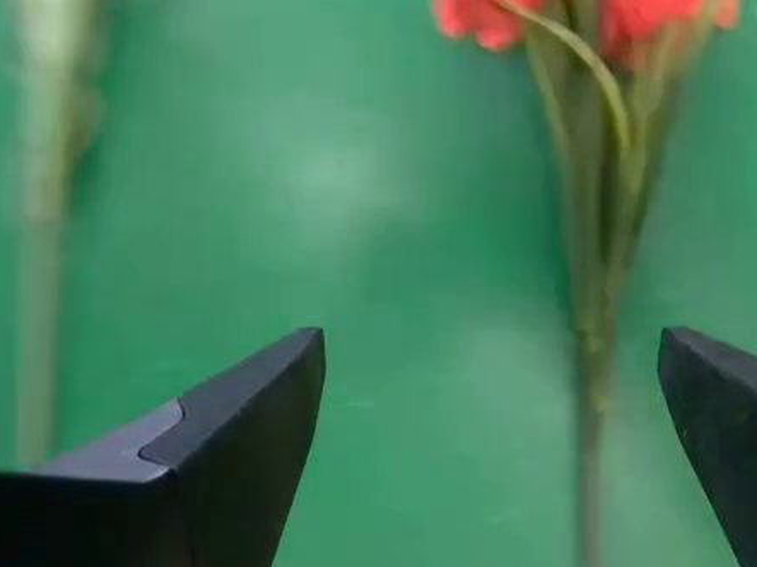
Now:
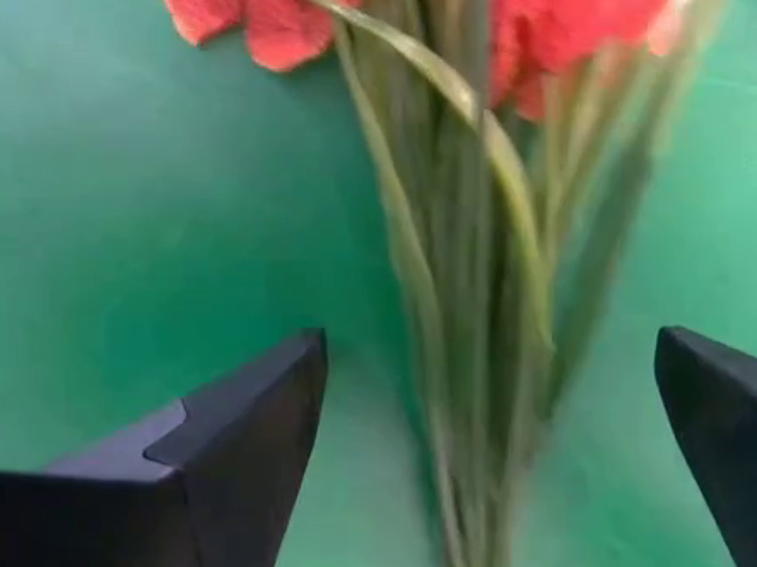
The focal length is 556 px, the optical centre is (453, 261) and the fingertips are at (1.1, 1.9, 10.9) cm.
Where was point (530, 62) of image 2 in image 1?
[625, 36]
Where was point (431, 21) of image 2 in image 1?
[573, 17]
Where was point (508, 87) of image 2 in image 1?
[613, 52]
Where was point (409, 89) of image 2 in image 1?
[567, 60]
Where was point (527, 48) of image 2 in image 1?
[623, 29]
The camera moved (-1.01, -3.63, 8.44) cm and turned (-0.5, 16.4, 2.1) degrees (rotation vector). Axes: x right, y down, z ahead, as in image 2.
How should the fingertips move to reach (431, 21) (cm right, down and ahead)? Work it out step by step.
Same point in image 1: (573, 17)
Lens distortion: small, but the point shifts too little to triangulate reliably
Estimated depth ≈ 9.9 cm
Right of the camera = (x - centre x) * depth / focal length = (431 - 453) * 9.9 / 556 = -0.4 cm
Down from the camera = (y - centre y) * depth / focal length = (21 - 261) * 9.9 / 556 = -4.3 cm
From the fingertips = (right, down, depth) - fingertips = (-0.4, -4.3, 9.9) - (1.1, 1.9, 10.9) = (-1.5, -6.2, -1.0) cm
Would closing now pinch that exact spot? no
